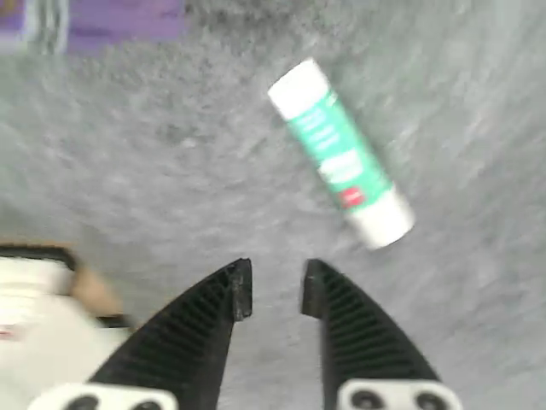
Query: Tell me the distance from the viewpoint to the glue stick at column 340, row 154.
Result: Roughly 16.1 cm
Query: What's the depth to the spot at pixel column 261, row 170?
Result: Roughly 17.8 cm
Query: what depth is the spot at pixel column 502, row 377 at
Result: Roughly 23.5 cm
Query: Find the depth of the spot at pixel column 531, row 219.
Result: Roughly 18.4 cm
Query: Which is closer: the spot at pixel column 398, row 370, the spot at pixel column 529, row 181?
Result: The spot at pixel column 398, row 370
